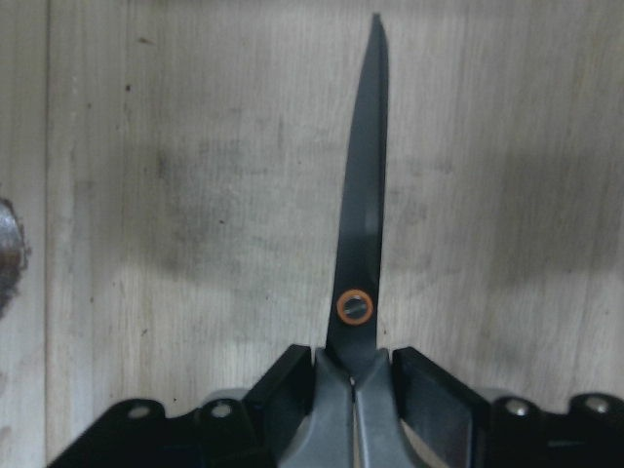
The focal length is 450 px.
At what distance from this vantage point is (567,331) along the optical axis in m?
0.184

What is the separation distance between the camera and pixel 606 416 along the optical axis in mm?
94

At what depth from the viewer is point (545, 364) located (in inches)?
7.29

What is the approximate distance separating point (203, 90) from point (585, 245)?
6.52 inches

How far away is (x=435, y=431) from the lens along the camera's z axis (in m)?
0.114

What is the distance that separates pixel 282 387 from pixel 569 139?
14.6 cm

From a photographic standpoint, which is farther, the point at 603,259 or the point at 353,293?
the point at 603,259

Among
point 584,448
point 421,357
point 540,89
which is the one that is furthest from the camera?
point 540,89

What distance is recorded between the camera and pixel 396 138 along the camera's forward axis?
176mm

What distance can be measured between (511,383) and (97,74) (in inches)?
7.86

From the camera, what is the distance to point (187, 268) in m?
0.186

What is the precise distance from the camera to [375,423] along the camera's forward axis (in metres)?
0.121

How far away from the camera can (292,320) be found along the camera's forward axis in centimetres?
18.6

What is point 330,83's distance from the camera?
0.179m

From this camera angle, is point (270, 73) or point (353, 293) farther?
point (270, 73)

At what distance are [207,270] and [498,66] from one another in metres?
0.141

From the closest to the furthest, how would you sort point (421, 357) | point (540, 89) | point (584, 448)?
point (584, 448)
point (421, 357)
point (540, 89)

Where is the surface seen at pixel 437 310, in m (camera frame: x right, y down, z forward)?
(0.049, 0.031, 0.181)

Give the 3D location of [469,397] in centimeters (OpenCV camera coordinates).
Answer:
(3.5, 3.8, 10.4)

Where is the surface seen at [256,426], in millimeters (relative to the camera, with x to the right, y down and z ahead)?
(-13, 43, 101)

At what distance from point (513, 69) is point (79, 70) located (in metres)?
0.159

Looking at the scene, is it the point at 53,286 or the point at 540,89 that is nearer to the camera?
the point at 53,286

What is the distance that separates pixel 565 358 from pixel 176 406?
162 millimetres
